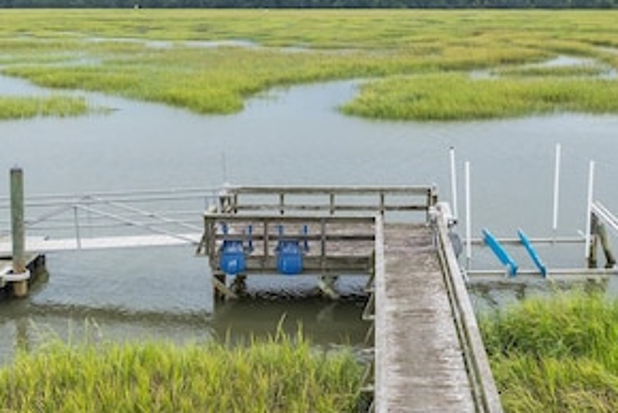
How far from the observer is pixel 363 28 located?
73789 mm

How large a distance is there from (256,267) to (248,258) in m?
0.22

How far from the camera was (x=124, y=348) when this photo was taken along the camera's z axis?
33.2ft

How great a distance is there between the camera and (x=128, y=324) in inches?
559

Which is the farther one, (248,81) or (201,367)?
(248,81)

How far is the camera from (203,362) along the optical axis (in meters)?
9.82

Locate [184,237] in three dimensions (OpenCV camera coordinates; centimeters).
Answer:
(-211, 51, 1562)

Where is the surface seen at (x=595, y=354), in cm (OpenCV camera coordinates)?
(324, 167, 1008)

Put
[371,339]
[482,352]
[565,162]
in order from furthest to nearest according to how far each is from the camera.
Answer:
[565,162] > [371,339] > [482,352]

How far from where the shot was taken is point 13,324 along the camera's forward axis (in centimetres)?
1416

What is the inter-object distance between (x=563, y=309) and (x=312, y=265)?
4.42m

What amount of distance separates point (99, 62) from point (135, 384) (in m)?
39.5

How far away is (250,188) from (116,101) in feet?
66.3

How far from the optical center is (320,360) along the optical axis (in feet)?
34.0

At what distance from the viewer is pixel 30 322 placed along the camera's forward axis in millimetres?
14118

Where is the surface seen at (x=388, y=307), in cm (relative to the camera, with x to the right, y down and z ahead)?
(96, 119, 1074)

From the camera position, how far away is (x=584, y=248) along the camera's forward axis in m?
16.9

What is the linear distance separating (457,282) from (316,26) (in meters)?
69.5

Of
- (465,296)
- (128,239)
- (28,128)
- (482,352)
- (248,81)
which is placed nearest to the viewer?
(482,352)

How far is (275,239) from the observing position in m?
14.6

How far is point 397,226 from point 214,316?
3.22 meters

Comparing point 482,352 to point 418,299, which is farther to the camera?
point 418,299
